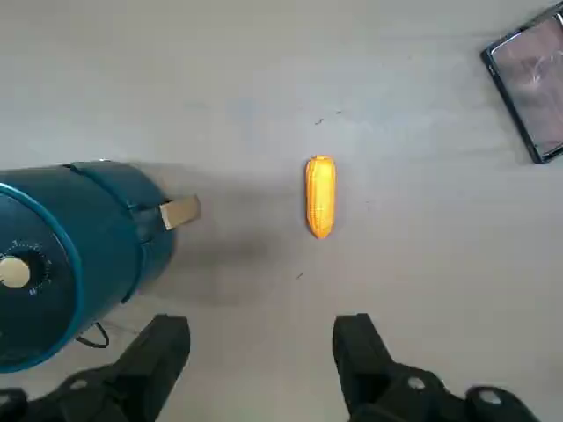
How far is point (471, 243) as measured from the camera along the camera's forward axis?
59.1cm

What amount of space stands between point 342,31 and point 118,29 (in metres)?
0.358

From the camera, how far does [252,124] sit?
0.562 meters

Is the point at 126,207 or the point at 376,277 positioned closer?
the point at 126,207

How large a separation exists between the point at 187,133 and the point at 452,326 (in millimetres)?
582

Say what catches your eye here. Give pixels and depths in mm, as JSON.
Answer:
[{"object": "gold knob", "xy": [13, 272], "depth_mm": 328}]

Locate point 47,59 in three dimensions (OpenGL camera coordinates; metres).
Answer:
(-0.385, 0.253, -0.549)

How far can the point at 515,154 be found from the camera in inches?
22.22

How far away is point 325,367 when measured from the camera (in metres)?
0.635

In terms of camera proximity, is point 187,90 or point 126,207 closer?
point 126,207

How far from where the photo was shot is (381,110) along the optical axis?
55.6 cm

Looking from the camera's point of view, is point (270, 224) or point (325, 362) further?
point (325, 362)

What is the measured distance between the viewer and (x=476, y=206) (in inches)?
22.83

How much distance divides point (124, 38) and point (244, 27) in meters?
0.193

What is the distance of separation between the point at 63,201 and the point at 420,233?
527 mm

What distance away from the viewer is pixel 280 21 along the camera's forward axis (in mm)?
535

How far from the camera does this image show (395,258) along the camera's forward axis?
23.54 inches

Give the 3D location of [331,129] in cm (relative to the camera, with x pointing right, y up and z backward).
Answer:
(7.7, 14.0, -56.2)
